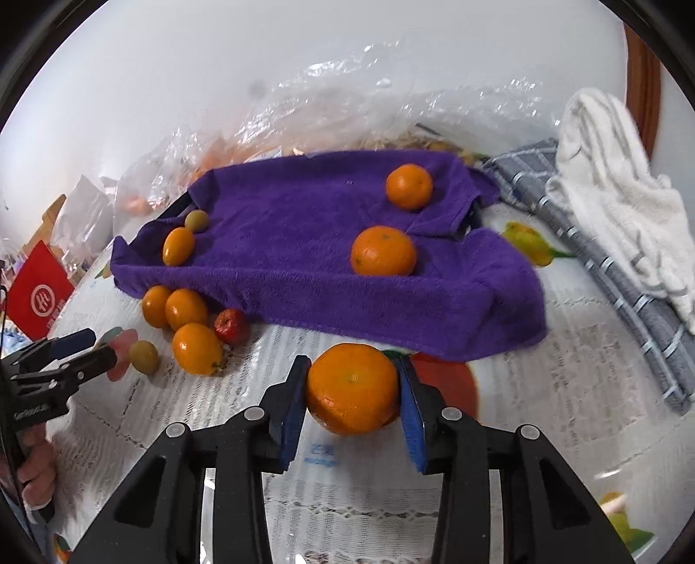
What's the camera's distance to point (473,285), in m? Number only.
0.121
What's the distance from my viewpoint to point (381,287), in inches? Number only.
5.2
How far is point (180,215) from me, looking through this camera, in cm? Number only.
26.7
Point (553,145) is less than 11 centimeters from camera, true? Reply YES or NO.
NO
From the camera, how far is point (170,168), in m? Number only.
0.310
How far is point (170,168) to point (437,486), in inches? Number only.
18.8
